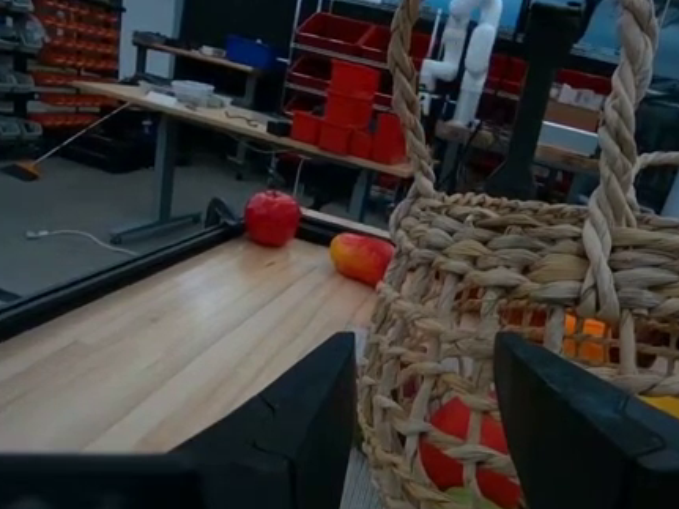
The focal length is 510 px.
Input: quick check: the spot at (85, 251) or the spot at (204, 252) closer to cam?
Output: spot at (204, 252)
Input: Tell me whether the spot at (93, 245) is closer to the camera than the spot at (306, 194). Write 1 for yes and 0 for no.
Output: 1
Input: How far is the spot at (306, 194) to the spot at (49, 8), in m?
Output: 2.32
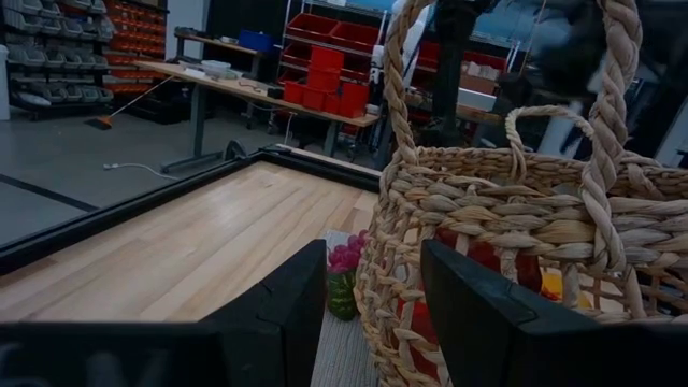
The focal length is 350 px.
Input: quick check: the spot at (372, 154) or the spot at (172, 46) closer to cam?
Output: spot at (372, 154)
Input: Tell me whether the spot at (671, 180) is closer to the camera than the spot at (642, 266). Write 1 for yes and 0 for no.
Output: 0
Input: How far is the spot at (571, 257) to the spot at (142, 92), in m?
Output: 4.75
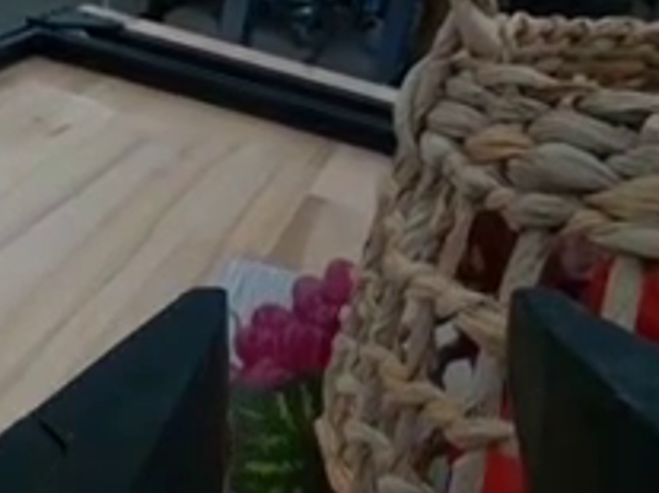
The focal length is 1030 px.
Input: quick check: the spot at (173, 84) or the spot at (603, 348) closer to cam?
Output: spot at (603, 348)
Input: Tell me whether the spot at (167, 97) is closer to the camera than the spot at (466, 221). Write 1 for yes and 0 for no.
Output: 0
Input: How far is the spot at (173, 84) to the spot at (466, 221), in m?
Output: 0.60
